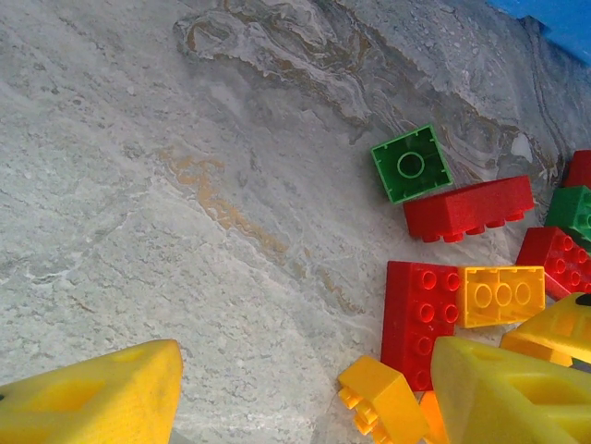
- camera to the green square brick located at (411, 164) distance pls
Answer in a sentence.
- That's 187 mm.
- What's the depth of the red eight-stud plate located at (422, 310) in this frame? Tell me briefly.
- Depth: 181 mm.
- Please report the distance between the lens and the yellow six-stud brick located at (501, 296). Answer in a sentence.
- It's roughly 205 mm from the lens.
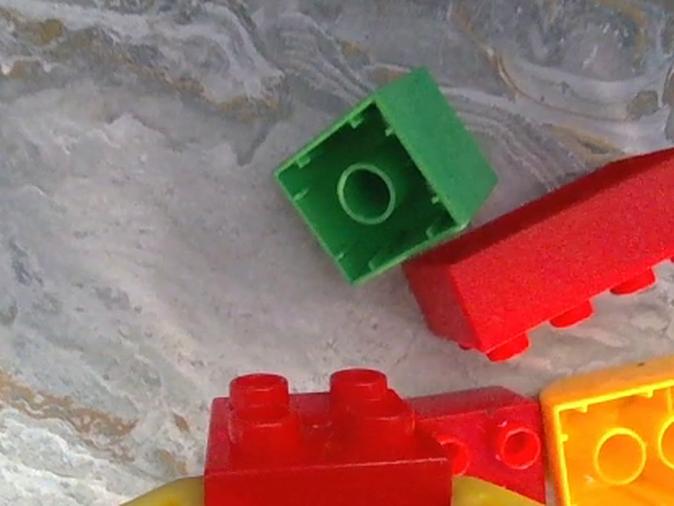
- camera to the surface at (373, 77) distance pls
Answer in a sentence.
- That's 155 mm.
- What's the depth of the red lego located at (324, 492) in this frame? Tell me briefly.
- Depth: 80 mm.
- Please report the distance between the lens and the surface at (5, 291). Answer in a sentence.
- It's roughly 139 mm from the lens.
